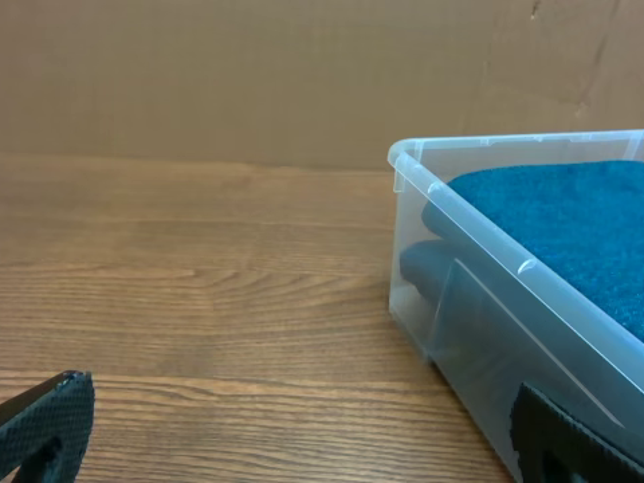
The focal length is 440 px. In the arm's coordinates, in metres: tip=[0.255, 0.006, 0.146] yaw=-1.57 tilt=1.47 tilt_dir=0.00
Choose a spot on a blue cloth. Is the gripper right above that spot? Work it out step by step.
Blue cloth: pixel (621, 228)
Where the gripper would land: below the image
Error right in the image ~ 0.180 m
Error up in the image ~ 0.145 m
Image right, in the arm's axes = (cos(yaw), sin(yaw)) = (cos(-1.57), sin(-1.57)) = (0.001, -1.000)
Image up, in the arm's axes = (-sin(yaw), cos(yaw)) = (1.000, 0.001)
Move = error right * image right + error up * image up = 0.180 * (0.001, -1.000) + 0.145 * (1.000, 0.001) = (0.145, -0.180) m
Goal = tip + move = (0.255, 0.006) + (0.145, -0.180) = (0.400, -0.174) m
Length of the move = sqrt(0.145**2 + (-0.180)**2) = 0.231 m
Lined up (within 0.02 m)? 0.231 >= 0.02, so no
